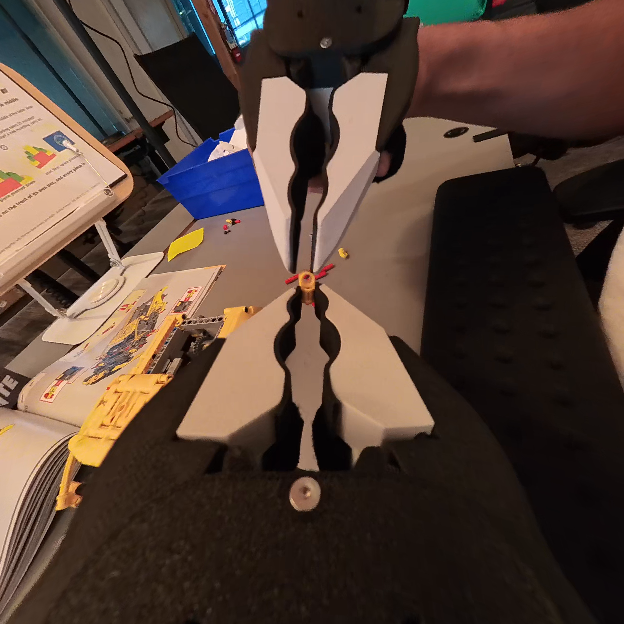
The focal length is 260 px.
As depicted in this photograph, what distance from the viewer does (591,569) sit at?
0.332ft

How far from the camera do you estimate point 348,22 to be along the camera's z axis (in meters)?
0.129

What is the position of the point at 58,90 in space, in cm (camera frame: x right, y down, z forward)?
(-305.6, -266.9, 315.0)

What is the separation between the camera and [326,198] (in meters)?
0.125

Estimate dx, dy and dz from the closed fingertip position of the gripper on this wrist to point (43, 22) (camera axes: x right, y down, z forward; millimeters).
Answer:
(-2960, -3175, 2729)

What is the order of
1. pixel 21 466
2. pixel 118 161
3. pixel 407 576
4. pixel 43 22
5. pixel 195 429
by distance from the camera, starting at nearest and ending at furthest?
1. pixel 407 576
2. pixel 195 429
3. pixel 21 466
4. pixel 118 161
5. pixel 43 22

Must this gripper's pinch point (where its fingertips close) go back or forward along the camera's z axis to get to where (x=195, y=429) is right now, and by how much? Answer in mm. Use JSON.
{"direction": "back", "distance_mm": 88}

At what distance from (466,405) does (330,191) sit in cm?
10.4

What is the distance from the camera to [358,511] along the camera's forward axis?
0.047 metres

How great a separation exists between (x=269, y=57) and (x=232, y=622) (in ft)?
0.677

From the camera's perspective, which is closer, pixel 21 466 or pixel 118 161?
pixel 21 466

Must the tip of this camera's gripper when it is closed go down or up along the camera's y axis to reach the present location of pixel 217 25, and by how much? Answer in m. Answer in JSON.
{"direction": "up", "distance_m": 3.453}

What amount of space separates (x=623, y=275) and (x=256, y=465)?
261 millimetres

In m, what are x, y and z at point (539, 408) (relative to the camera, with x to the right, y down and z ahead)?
(0.121, 0.051, 0.139)

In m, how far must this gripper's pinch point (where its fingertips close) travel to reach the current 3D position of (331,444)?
0.113

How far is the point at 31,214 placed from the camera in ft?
1.181

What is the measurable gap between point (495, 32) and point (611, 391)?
0.835 ft

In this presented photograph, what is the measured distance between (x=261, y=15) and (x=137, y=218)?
4.549 m

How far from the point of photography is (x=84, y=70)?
3189 millimetres

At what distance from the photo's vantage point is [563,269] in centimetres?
18.4

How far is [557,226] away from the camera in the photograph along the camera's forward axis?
20.9 centimetres

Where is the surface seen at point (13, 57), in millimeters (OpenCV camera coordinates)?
(-3319, -2835, 2911)

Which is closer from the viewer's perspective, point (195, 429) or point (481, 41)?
point (195, 429)

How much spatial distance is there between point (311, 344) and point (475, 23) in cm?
27.9

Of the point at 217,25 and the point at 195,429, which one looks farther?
the point at 217,25

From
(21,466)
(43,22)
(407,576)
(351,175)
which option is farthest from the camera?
(43,22)

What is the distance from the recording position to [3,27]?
110.94 inches
